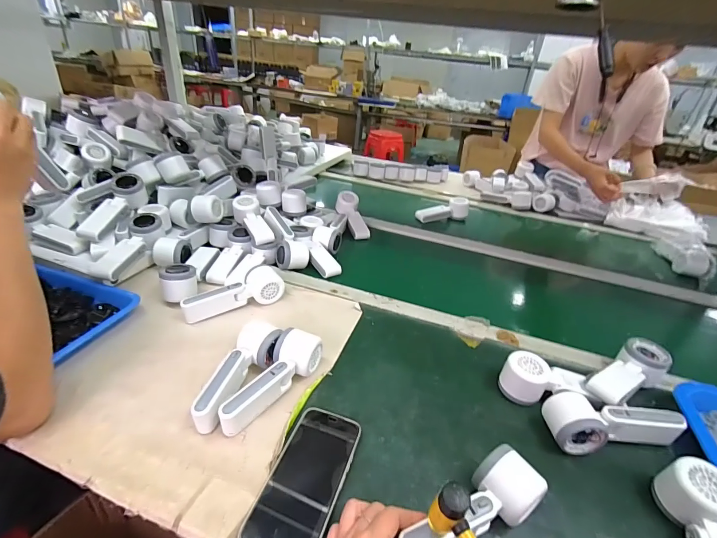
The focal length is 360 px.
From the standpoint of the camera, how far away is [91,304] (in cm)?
62.8

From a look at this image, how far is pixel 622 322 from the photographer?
1347 mm

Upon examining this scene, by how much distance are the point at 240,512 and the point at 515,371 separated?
375mm

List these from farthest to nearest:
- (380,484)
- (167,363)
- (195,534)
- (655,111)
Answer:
1. (655,111)
2. (167,363)
3. (380,484)
4. (195,534)

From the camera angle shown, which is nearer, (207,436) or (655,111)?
(207,436)

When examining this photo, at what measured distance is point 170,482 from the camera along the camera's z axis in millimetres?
377

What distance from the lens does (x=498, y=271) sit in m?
1.293

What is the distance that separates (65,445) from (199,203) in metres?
0.490

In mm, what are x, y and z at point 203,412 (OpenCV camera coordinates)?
(-181, 167, 415)

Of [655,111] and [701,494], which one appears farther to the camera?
[655,111]

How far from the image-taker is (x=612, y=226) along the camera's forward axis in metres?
1.209

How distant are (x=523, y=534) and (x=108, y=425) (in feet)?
1.578

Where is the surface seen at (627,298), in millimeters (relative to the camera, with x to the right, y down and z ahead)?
(1006, 112, 1329)

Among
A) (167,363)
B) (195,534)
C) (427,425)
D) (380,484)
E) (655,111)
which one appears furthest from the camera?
(655,111)

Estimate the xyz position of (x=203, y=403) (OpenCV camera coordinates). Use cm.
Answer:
(-18.3, 15.8, 41.9)

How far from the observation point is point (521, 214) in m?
1.195

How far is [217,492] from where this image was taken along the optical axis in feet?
1.223

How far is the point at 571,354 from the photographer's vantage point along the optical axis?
0.596 metres

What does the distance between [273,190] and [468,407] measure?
0.658 metres

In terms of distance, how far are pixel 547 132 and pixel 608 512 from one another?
4.289 ft

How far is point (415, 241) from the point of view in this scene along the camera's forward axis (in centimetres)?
96.5

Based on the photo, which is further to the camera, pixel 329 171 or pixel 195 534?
pixel 329 171

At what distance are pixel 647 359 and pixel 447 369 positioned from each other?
30.0 centimetres
